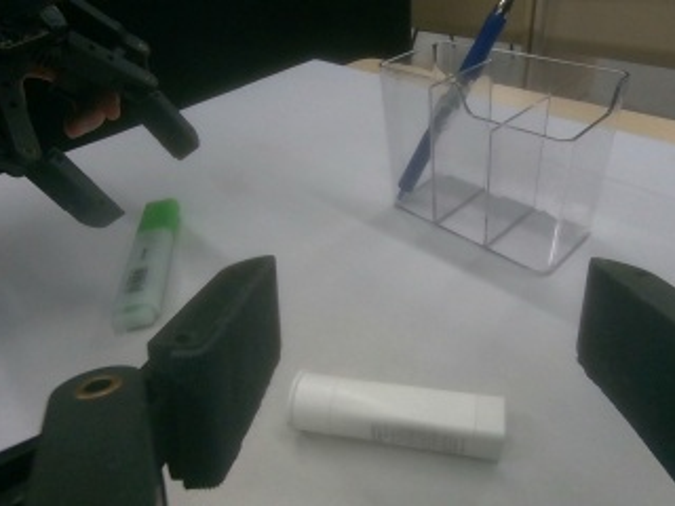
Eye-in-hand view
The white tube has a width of 2.3 centimetres.
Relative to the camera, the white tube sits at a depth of 18.3 centimetres.
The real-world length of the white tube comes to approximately 8.7 centimetres.
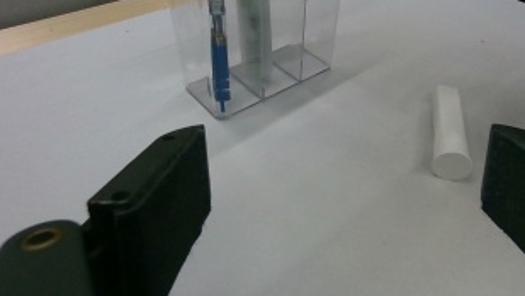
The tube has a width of 2.2 centimetres.
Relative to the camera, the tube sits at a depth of 26.4 centimetres.
